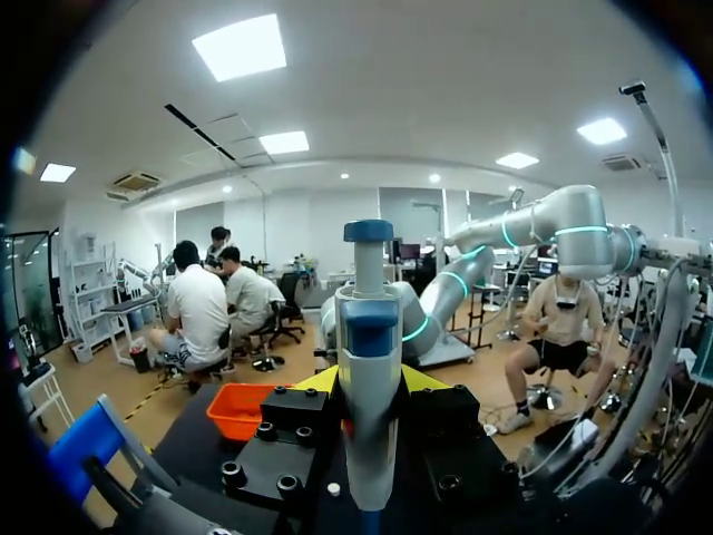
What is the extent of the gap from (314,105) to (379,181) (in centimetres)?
297.5

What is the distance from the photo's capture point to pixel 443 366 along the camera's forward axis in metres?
2.14

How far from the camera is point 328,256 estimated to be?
523.1 centimetres

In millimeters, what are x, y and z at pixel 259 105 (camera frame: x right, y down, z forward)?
(-1035, -1650, 1627)

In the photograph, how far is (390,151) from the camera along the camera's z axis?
10.848 ft

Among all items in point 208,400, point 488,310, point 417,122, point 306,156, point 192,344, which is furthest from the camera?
point 488,310

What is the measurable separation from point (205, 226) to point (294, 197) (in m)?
2.41

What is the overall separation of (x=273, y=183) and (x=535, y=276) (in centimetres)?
475.8

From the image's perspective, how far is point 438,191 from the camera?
18.158 feet

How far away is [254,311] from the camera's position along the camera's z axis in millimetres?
2108

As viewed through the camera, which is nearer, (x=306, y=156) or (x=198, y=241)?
(x=306, y=156)

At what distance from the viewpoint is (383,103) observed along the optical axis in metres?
1.90

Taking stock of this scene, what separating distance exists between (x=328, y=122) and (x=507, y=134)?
7.502ft

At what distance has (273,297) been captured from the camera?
2.52m

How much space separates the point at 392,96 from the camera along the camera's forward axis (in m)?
1.78

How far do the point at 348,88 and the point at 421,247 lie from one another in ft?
14.25

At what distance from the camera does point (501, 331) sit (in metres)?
2.86

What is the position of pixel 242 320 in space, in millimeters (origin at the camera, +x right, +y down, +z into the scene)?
(-1209, 406, 2033)

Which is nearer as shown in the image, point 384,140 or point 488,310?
point 384,140

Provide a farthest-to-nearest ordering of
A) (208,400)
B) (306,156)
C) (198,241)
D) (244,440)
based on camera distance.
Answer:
(198,241) → (306,156) → (208,400) → (244,440)

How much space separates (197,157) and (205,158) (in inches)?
5.35

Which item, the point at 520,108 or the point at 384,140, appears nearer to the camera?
the point at 520,108

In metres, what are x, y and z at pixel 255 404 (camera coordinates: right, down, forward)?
(-0.314, 0.353, 0.543)
